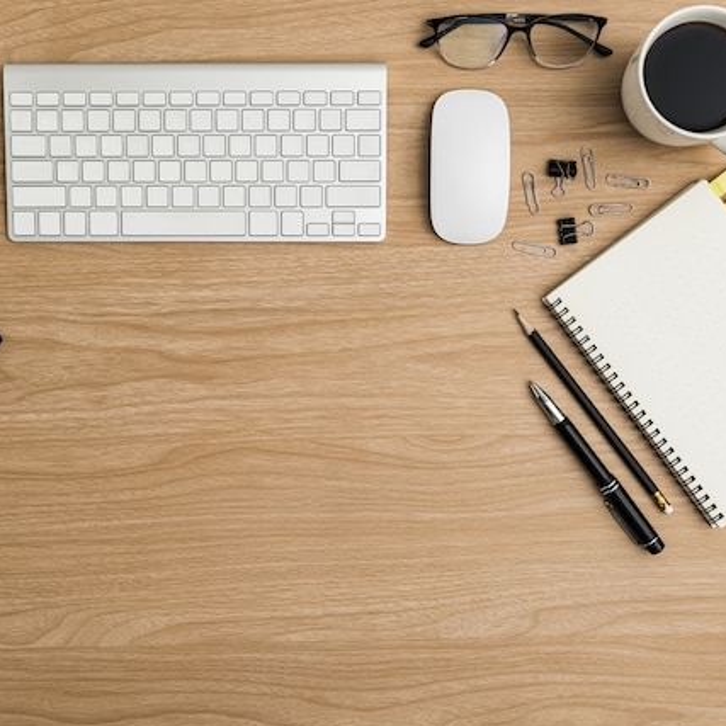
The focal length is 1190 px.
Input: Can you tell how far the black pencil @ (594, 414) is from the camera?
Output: ~89.3 centimeters
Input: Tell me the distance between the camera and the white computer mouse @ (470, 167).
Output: ~88.0 centimeters
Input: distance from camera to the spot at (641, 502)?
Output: ~89.6 centimeters
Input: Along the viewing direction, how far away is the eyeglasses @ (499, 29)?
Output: ~88.0 centimeters
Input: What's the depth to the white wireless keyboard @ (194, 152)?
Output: ~88.0 centimeters
